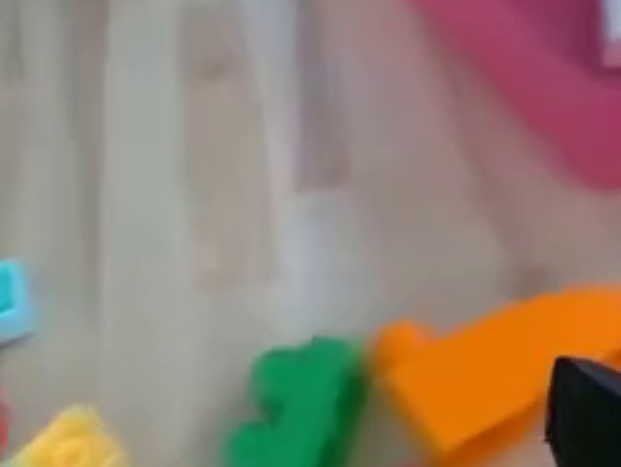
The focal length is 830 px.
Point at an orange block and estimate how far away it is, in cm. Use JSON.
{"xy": [467, 379], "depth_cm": 29.3}
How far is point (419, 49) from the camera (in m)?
0.435
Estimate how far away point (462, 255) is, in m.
0.357
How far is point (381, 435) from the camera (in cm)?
31.9
